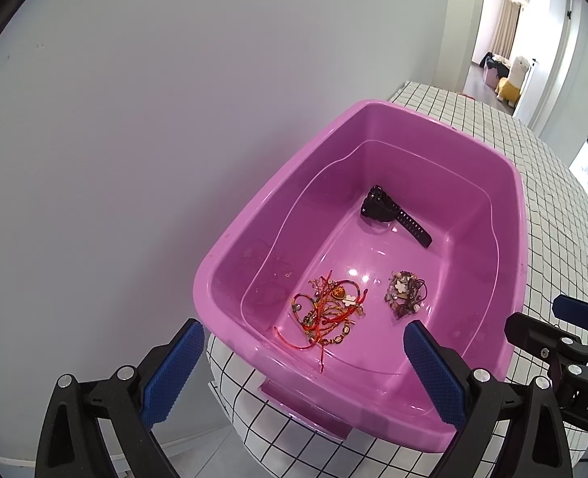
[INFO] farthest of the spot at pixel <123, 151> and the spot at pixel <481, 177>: The spot at pixel <481, 177>
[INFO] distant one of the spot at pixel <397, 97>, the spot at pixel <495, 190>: The spot at pixel <397, 97>
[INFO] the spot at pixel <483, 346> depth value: 152 mm
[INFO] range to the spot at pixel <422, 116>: 280 mm
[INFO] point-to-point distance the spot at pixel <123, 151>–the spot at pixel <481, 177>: 411 mm
